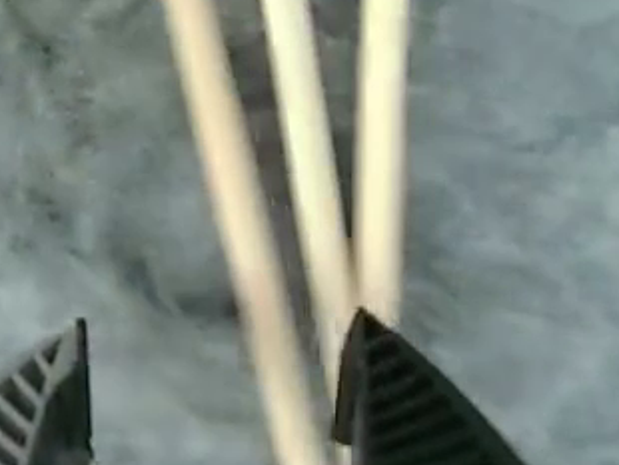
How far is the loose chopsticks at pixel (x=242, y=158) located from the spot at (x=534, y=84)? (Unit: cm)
~4.5 cm.
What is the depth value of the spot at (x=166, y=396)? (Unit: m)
~0.148 m.
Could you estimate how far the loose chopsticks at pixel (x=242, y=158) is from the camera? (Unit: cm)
~13.9 cm.
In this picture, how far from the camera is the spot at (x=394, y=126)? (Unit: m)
~0.139 m.
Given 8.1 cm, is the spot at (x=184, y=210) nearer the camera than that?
No.
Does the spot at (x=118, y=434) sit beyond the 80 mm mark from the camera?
Yes.
